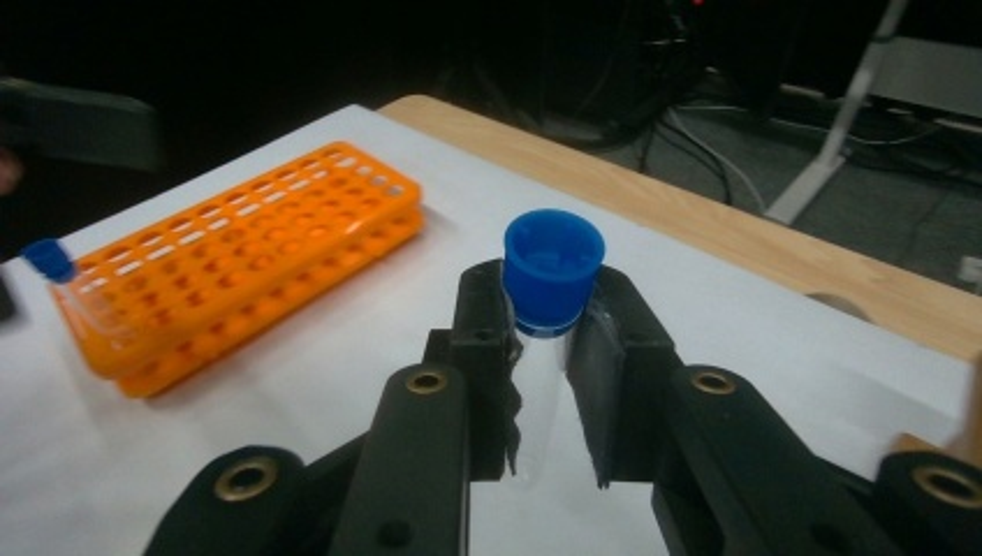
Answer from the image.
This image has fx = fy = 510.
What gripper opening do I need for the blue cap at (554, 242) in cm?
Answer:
1.3 cm
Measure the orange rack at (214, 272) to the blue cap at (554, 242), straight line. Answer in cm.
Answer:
32.6 cm
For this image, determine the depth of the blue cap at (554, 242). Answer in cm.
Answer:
7.6 cm
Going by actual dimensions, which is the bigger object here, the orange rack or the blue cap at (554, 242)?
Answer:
The orange rack
